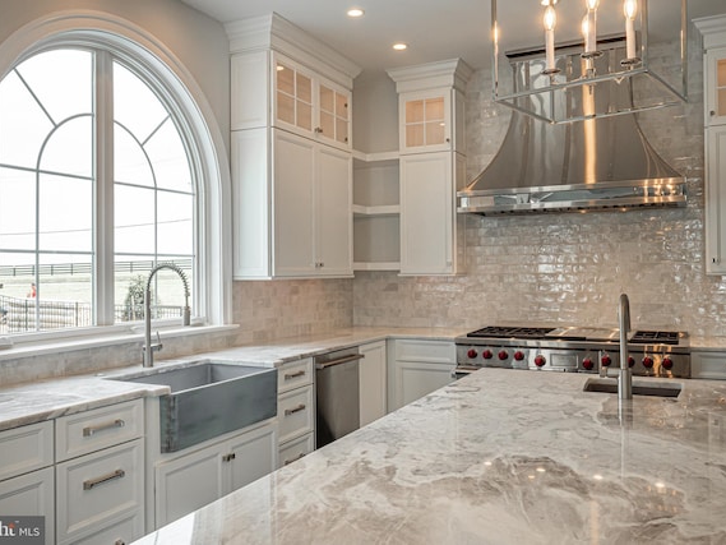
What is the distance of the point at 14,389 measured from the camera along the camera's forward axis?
8.91 feet

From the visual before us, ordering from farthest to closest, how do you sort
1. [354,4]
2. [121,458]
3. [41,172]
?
[354,4] > [41,172] > [121,458]

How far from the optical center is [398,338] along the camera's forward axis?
484cm

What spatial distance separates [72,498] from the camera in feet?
7.89

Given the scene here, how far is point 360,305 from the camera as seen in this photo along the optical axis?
18.8ft

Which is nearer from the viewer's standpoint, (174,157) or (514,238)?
(174,157)

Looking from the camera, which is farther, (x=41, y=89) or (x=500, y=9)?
(x=500, y=9)

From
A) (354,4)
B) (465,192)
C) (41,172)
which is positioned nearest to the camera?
(41,172)

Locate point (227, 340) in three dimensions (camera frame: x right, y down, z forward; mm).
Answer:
(-853, 426, 4174)

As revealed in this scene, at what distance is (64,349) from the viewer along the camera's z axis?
306cm

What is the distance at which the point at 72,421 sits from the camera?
241 cm

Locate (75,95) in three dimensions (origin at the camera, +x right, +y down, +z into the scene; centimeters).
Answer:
(-146, -90, 336)

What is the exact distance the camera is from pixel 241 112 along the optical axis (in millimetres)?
4182

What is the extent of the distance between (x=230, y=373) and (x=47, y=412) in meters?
1.37

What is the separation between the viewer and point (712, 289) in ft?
14.7

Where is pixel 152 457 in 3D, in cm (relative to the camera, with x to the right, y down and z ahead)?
(-88, 77, 276)

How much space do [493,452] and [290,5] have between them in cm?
310

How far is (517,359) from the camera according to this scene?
170 inches

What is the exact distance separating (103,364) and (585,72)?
2.58 metres

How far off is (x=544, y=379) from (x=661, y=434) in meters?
0.91

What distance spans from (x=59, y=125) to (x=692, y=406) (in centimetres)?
303

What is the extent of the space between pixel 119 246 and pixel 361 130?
2596 mm

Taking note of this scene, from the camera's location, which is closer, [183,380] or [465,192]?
[183,380]
